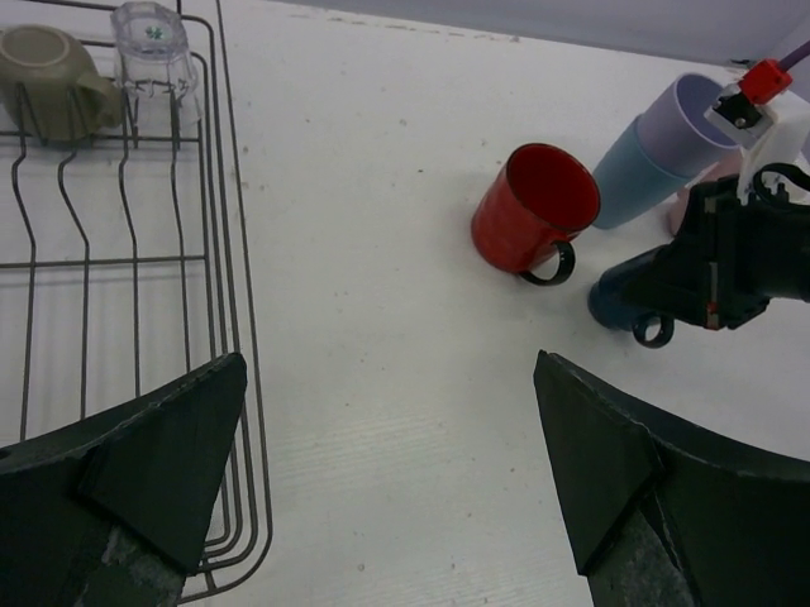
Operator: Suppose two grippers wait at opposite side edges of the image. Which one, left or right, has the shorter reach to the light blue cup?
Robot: right
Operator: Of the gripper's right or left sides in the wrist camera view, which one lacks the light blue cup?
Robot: left
